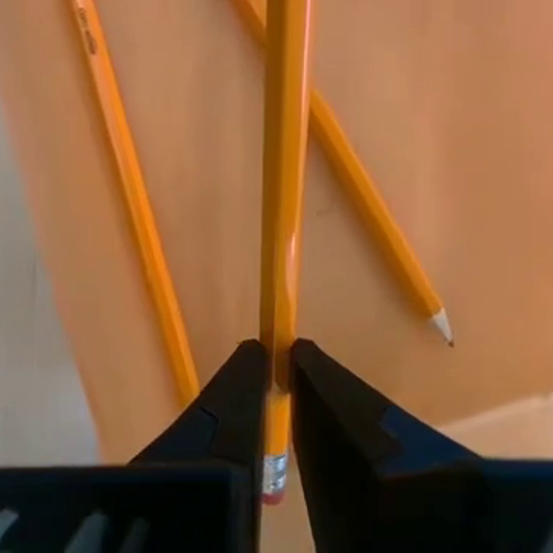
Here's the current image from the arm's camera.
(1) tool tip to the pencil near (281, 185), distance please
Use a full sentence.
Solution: The straight-line distance between the gripper tips and the pencil near (281, 185) is 4.0 cm.
